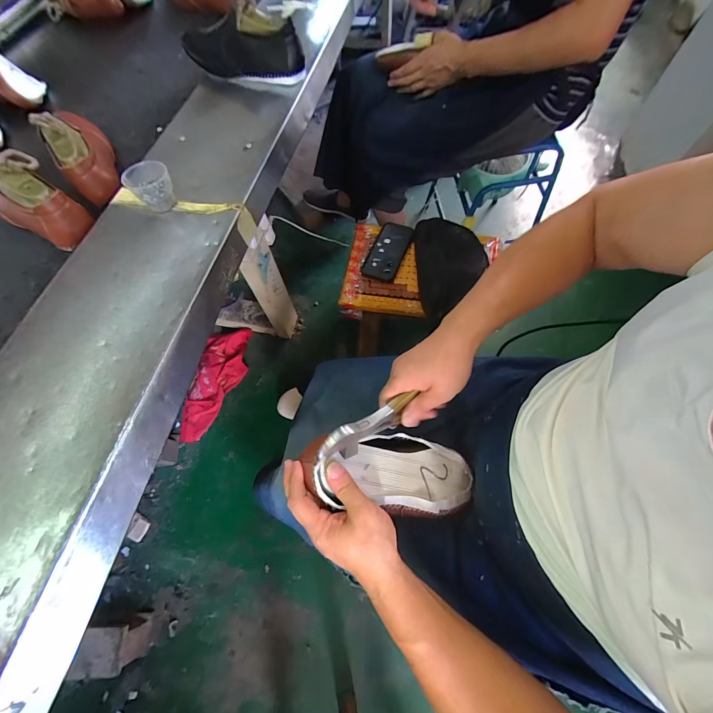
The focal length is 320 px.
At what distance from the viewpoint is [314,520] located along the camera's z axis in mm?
320

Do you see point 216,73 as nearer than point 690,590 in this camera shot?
No

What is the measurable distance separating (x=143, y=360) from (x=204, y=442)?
0.753 meters

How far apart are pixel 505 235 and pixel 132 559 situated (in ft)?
6.005

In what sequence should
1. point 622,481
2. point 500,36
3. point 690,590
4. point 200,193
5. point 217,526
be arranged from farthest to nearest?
point 217,526 > point 500,36 > point 200,193 > point 622,481 > point 690,590

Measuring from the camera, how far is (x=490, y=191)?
995mm

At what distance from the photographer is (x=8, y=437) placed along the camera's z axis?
0.372 metres

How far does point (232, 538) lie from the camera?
939 mm

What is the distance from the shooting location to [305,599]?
0.882m

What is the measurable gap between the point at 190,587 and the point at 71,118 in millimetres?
1128

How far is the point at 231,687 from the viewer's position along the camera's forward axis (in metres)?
0.810

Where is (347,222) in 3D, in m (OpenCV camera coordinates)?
(-0.037, -0.604, 1.450)

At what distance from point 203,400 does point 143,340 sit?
75.5 centimetres

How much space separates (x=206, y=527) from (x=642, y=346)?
1100 mm

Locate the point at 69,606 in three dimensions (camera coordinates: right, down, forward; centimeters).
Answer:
(-28.6, 25.1, 32.0)

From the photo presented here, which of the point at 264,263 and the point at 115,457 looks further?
the point at 264,263

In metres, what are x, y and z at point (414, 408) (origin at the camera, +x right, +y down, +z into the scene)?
(0.066, 0.059, 0.361)

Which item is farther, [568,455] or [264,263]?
[264,263]

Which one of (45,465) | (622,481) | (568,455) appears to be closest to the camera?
(622,481)

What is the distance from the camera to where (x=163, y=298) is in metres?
0.443

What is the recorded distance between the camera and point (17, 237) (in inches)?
21.54

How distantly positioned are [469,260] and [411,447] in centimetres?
43.7

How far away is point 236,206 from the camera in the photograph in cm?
49.9
